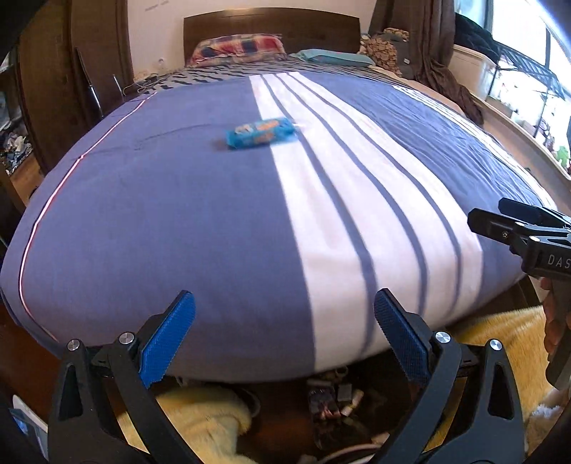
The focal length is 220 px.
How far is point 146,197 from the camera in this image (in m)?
0.21

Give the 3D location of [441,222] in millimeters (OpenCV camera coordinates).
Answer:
(153, -8, 178)

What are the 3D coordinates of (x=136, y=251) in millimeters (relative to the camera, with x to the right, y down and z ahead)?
(-131, 18, 160)

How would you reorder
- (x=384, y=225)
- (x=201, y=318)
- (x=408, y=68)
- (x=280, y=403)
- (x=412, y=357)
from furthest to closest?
1. (x=408, y=68)
2. (x=280, y=403)
3. (x=384, y=225)
4. (x=201, y=318)
5. (x=412, y=357)

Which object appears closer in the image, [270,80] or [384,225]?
[384,225]

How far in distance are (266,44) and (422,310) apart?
1.59 m

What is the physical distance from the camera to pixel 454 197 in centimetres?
20.7

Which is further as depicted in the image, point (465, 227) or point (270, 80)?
point (270, 80)

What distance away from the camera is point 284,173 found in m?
0.23

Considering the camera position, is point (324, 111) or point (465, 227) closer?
point (465, 227)

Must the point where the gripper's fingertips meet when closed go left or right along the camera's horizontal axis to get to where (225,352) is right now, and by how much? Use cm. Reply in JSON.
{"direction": "left", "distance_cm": 4.7}

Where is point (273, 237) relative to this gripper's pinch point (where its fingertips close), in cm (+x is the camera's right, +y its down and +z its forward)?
(-1.0, -2.9, 4.1)

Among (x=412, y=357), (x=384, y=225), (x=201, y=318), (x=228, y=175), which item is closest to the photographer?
(x=412, y=357)

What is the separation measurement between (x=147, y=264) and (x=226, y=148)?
0.601 ft

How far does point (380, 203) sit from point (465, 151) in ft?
1.17

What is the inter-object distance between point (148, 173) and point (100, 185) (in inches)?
3.48

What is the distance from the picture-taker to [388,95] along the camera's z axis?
58.3 cm

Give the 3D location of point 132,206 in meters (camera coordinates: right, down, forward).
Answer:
(-0.167, -0.027, 0.197)

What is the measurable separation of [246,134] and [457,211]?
0.27m

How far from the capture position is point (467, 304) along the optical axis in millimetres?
173

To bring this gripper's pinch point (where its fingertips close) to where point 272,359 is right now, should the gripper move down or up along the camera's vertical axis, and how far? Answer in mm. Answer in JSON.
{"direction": "down", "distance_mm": 70}

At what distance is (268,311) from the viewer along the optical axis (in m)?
0.14

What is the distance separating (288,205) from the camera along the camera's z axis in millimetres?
195

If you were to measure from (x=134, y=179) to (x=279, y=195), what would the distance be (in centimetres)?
19.6

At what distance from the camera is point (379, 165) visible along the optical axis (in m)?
0.24

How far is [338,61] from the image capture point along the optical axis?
116.2 cm

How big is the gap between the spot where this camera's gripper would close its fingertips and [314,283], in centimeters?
2.9
